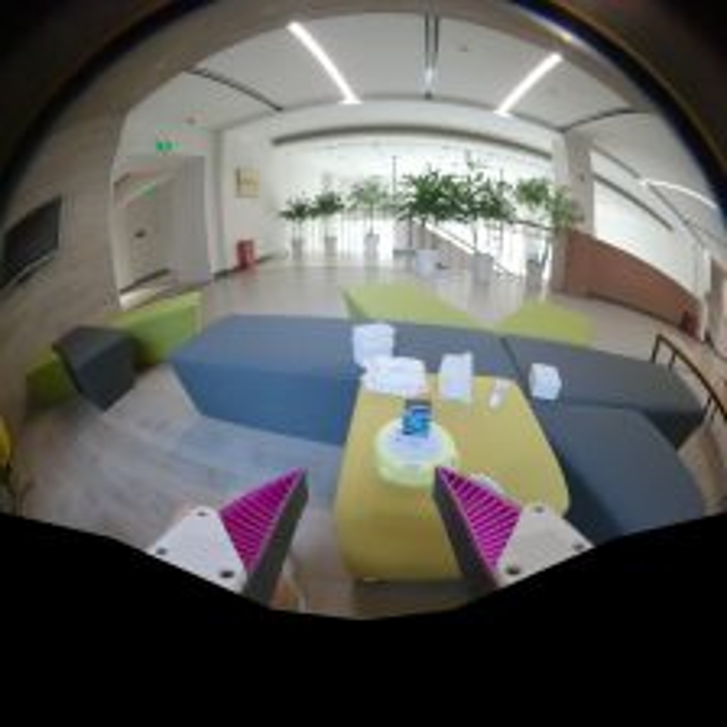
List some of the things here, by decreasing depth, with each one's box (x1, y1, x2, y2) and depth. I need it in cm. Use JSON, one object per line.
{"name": "potted green plant", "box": [279, 195, 312, 253], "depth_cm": 566.4}
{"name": "potted green plant", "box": [312, 191, 347, 253], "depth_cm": 551.1}
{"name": "potted green plant", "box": [347, 179, 389, 253], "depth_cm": 549.8}
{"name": "red fire extinguisher box", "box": [237, 240, 256, 269], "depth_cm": 483.3}
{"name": "framed wall picture", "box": [237, 169, 260, 198], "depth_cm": 443.5}
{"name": "potted green plant", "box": [399, 169, 461, 276], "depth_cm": 354.3}
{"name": "potted green plant", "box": [458, 156, 513, 282], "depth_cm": 346.5}
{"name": "potted green plant", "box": [516, 179, 581, 286], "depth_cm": 328.3}
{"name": "green sofa", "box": [26, 292, 201, 406], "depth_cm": 156.8}
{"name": "white paper stack", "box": [354, 321, 396, 367], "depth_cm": 84.3}
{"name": "white box", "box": [354, 325, 396, 344], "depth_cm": 84.0}
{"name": "white box", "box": [529, 364, 561, 399], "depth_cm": 69.4}
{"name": "white paper stack", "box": [360, 357, 428, 396], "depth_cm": 66.4}
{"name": "white box", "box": [438, 354, 474, 402], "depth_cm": 60.9}
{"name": "small blue box", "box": [402, 399, 432, 438], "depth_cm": 45.6}

